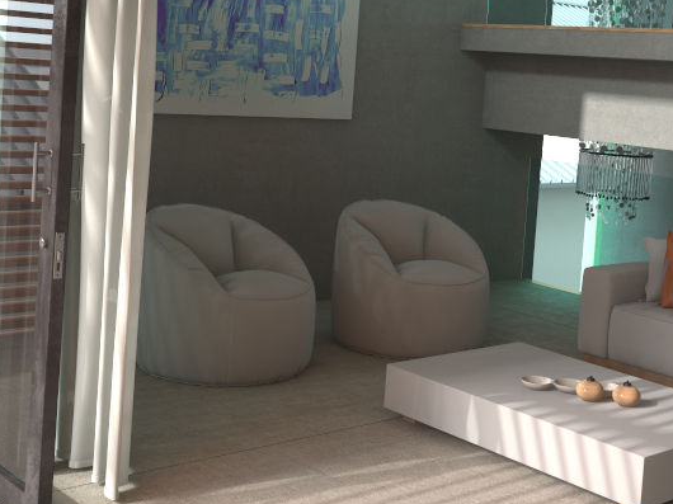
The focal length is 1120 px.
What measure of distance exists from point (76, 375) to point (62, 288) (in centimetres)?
71

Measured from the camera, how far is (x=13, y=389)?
13.3 ft

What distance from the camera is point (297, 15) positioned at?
7.16m

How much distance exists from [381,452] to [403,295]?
154 cm

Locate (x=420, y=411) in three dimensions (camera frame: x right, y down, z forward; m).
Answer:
(0.38, 0.70, 5.06)

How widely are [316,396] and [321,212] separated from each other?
2.27m

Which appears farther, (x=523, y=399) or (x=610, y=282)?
(x=610, y=282)

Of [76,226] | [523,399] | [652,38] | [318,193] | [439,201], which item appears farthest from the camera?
[439,201]

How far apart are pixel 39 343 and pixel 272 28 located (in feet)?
12.1

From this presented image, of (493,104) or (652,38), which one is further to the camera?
(493,104)

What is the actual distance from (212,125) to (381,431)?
2.62 m

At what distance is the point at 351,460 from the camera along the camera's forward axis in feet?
15.4

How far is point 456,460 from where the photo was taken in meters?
4.75

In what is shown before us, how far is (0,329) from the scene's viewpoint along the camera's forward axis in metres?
4.12

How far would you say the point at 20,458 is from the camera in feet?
13.2

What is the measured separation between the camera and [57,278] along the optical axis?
148 inches

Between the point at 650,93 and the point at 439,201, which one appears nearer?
the point at 650,93

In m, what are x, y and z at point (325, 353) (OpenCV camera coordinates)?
(-0.05, 0.55, 6.34)

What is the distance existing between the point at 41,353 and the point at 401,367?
186 centimetres

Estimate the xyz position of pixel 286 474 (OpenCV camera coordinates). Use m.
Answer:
(-0.19, 0.85, 4.51)

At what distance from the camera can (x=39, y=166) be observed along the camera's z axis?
384 cm

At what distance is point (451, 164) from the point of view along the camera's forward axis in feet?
27.2

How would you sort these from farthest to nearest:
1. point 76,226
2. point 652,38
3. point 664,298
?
point 652,38, point 664,298, point 76,226
